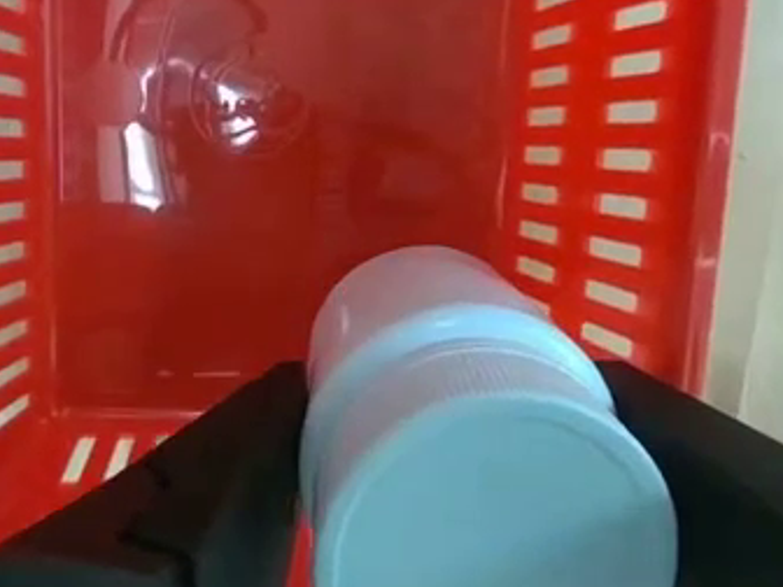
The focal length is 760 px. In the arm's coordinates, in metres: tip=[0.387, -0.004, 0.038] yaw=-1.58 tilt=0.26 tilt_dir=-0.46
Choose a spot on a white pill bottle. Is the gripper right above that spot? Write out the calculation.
White pill bottle: pixel (474, 488)
Where the gripper would land: (463, 405)
Gap right in the image ≈ -0.008 m
Gap up in the image ≈ 0.005 m, after correcting for the viewing angle (in raw pixels, the point is below the landing spot)
Image right, in the arm's axes = (cos(yaw), sin(yaw)) = (cos(-1.58), sin(-1.58)) = (-0.009, -1.000)
Image up, in the arm's axes = (-sin(yaw), cos(yaw)) = (1.000, -0.009)
Move = gap right * image right + gap up * image up = -0.008 * (-0.009, -1.000) + 0.005 * (1.000, -0.009) = (0.005, 0.008) m
Target = tip + move = (0.387, -0.004) + (0.005, 0.008) = (0.392, 0.004) m
Length of the move = sqrt(0.005^2 + 0.008^2) = 0.009 m
Lined up (within 0.02 m)? 0.009 < 0.02, so yes
